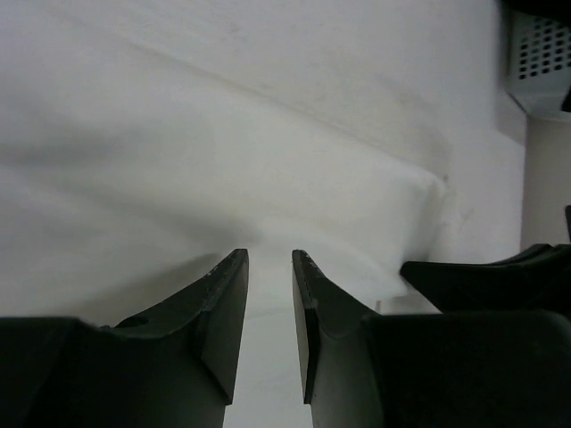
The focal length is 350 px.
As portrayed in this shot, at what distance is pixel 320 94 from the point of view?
21.5cm

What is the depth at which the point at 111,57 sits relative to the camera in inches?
5.07

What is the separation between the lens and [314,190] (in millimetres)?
215

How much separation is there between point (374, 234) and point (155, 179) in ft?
0.585

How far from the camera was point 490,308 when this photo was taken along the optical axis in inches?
10.47

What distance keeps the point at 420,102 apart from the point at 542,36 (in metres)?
0.305

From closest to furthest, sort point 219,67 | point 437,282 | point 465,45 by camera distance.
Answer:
point 219,67
point 437,282
point 465,45

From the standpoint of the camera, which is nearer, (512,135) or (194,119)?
(194,119)

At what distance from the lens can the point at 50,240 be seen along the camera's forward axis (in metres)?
0.118

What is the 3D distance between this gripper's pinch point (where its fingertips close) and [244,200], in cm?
4.0

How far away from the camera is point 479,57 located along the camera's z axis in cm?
42.1

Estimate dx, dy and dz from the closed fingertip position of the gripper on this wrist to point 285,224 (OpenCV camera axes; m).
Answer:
(0.009, -0.014, 0.049)

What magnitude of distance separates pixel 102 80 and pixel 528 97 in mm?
588

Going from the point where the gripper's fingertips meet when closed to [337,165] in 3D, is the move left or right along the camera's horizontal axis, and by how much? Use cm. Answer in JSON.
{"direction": "right", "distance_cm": 4.4}

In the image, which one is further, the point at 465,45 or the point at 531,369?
the point at 465,45

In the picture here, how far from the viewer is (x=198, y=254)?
16.0 centimetres

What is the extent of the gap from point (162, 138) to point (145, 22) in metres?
0.046

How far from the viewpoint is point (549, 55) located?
1.520ft

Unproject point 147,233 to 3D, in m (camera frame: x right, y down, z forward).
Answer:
(-0.054, 0.006, 0.142)

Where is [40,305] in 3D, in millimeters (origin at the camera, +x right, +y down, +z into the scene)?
(-81, 29, 117)

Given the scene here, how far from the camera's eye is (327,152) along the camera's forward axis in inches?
8.77

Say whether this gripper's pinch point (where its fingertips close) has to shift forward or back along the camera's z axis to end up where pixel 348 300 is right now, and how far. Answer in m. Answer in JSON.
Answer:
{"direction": "back", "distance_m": 0.060}

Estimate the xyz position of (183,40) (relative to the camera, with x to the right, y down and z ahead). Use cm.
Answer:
(-4.1, -7.7, 14.9)

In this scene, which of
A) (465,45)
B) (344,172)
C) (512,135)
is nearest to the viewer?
(344,172)

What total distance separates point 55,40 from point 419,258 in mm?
314

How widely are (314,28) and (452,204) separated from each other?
0.264 meters
